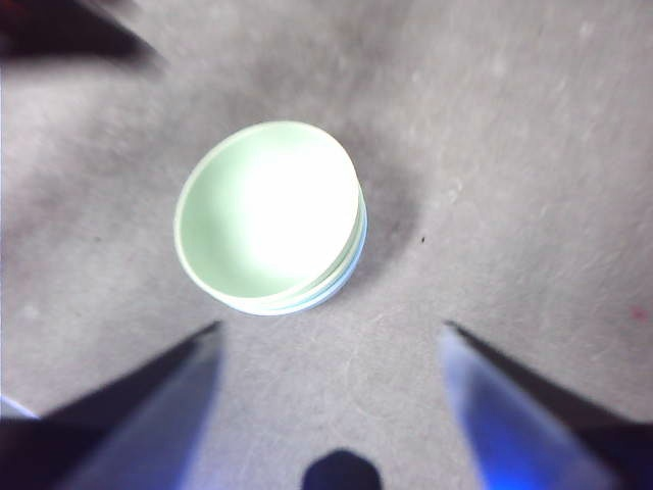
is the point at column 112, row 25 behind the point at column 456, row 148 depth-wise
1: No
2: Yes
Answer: 1
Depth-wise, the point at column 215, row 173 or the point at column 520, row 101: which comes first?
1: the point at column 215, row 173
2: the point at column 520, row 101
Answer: 1
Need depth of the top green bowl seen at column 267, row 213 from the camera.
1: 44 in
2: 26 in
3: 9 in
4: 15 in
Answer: 4
